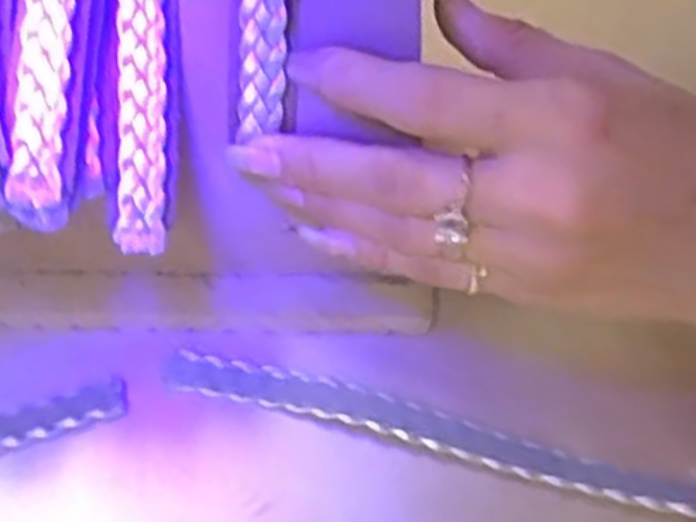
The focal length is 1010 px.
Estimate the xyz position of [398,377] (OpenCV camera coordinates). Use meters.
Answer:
(0.015, 0.037, 0.334)

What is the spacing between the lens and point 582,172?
0.256 meters

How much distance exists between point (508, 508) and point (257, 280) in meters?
0.105

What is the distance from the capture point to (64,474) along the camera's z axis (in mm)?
315

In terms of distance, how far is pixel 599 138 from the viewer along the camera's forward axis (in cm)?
25.8

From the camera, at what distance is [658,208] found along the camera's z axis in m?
0.269

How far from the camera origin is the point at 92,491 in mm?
314

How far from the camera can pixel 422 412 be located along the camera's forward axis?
327 mm

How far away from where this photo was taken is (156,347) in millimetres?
332

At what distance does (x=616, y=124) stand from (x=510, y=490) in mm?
120

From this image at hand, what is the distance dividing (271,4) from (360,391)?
0.423 feet

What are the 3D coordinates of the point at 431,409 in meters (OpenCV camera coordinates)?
(0.025, 0.046, 0.328)

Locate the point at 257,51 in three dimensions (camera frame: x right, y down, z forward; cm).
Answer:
(-2.5, -5.8, 27.4)

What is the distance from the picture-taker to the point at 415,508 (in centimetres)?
31.6

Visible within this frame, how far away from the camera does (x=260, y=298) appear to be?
338mm
